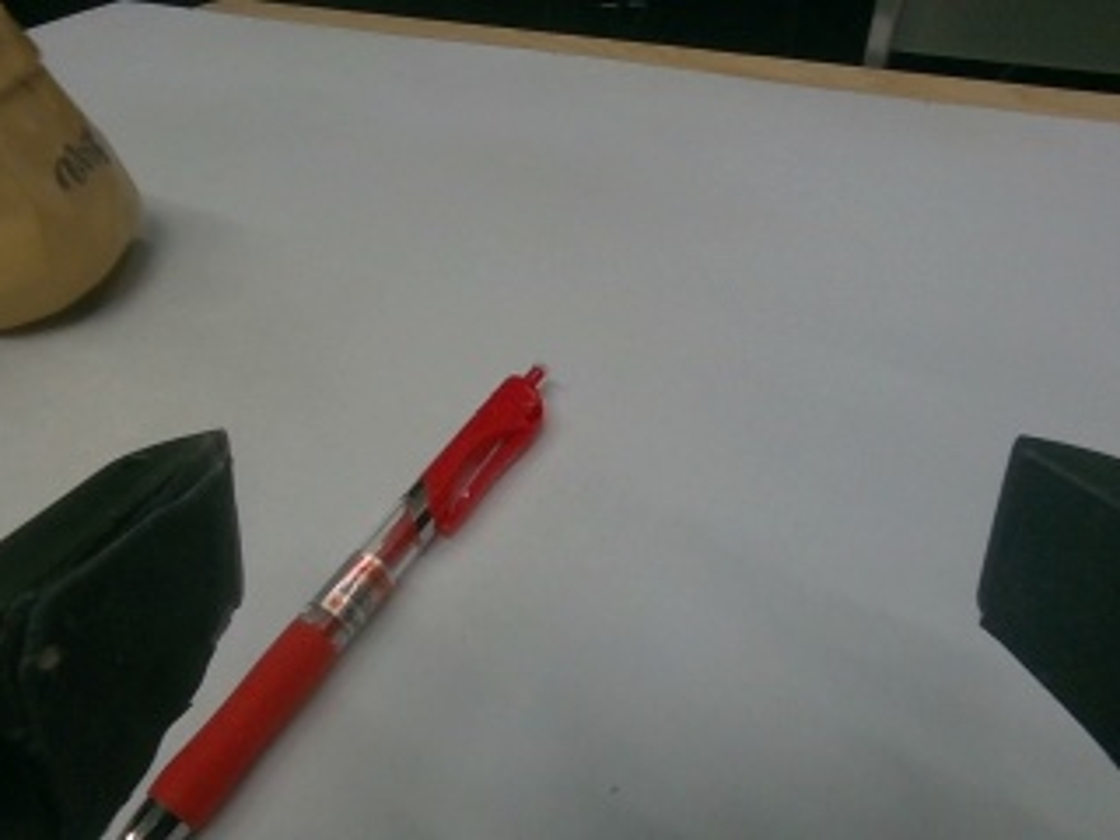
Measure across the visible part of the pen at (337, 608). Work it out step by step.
Physical span ≈ 1.2 cm
Edges: (319, 593), (362, 629)
Apparent span = √((362 − 319)² + (629 − 593)²) = 56 px
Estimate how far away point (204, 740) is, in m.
0.136
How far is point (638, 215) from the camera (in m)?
0.288
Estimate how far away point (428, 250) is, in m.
0.279
